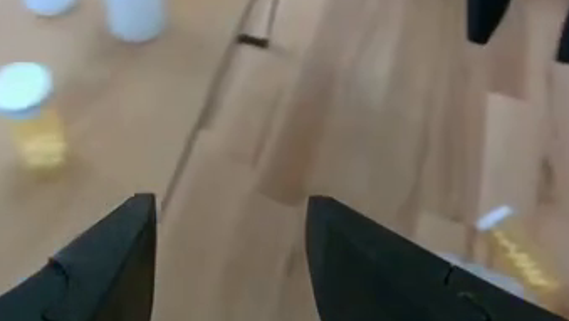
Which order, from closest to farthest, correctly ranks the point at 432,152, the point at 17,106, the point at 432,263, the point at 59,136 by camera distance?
the point at 432,263 < the point at 17,106 < the point at 59,136 < the point at 432,152

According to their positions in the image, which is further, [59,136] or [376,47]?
[376,47]

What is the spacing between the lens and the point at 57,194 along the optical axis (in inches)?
10.14

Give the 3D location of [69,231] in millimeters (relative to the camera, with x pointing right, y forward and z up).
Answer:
(-102, 249, -34)

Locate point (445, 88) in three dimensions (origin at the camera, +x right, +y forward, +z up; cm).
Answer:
(14.5, 52.6, 6.7)

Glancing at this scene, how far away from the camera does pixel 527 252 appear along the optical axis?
1.483ft

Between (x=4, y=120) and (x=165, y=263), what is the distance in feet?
0.565

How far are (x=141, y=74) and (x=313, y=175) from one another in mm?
197

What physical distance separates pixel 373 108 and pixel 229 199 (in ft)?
0.523

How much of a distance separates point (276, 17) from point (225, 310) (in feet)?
0.967

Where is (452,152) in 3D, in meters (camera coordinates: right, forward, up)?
(0.139, 0.491, 0.008)

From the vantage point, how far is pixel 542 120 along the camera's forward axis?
52.2 centimetres

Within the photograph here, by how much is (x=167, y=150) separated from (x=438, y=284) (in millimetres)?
223

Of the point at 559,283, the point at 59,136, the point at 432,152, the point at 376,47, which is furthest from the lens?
the point at 376,47

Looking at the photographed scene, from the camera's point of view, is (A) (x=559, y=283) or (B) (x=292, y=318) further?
(A) (x=559, y=283)

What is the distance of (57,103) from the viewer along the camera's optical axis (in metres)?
0.285

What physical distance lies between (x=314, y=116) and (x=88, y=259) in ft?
1.387

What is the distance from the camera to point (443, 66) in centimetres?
54.1

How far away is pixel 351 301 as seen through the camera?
0.088 meters

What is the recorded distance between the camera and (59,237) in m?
0.247

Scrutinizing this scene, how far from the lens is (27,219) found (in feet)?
0.815

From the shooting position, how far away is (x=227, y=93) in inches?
19.26

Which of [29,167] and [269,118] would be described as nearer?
[29,167]
